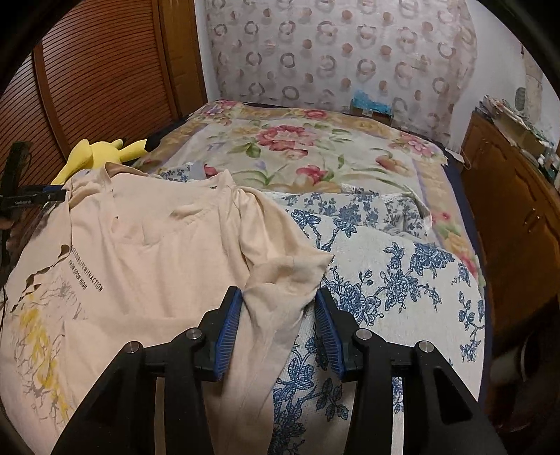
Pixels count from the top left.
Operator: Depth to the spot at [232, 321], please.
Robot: roughly 98 mm
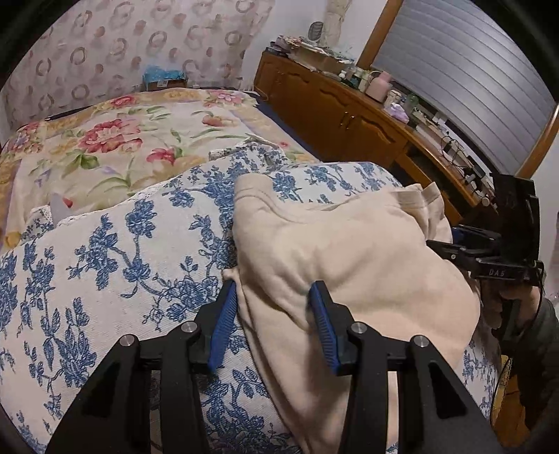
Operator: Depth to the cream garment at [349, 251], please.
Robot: roughly 132 mm
